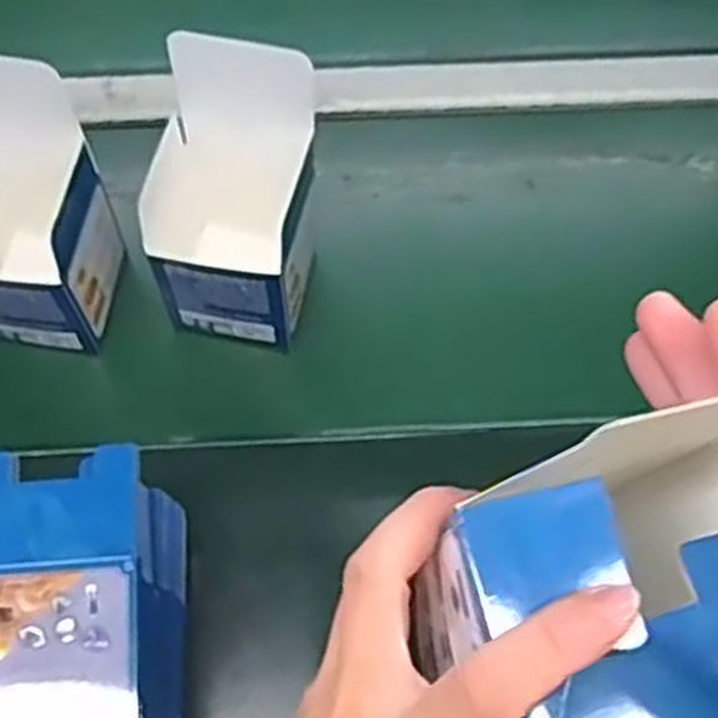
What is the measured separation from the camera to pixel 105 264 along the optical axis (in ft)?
2.050

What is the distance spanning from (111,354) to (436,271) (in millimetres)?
239

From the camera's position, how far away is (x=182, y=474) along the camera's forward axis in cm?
58.1

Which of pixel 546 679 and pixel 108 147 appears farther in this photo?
pixel 108 147

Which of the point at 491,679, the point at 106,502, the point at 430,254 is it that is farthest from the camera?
the point at 430,254

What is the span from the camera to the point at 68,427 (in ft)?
2.148

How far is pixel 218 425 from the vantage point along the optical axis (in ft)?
2.160

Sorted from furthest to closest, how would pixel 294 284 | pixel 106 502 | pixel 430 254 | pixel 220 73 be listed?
pixel 430 254 > pixel 294 284 > pixel 220 73 > pixel 106 502

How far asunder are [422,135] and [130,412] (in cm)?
28.8

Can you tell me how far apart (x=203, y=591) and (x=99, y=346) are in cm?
17.6

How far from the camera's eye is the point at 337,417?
0.674 m

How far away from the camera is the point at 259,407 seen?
26.15 inches

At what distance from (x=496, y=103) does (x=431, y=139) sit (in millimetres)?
54

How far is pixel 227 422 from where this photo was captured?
2.165 ft

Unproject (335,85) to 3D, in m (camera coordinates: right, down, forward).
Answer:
(-0.018, -0.199, 0.726)

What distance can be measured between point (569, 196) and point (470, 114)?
93 millimetres

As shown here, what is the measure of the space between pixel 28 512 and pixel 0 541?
0.060ft

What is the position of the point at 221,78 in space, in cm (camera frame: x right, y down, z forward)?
(-7.6, -15.4, 54.6)

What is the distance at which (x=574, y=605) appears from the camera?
226 mm

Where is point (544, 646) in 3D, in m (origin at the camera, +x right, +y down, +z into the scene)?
(0.044, 0.068, 0.222)

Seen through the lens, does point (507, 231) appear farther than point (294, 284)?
Yes

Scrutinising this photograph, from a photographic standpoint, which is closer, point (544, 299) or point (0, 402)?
point (0, 402)

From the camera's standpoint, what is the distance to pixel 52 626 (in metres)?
0.430
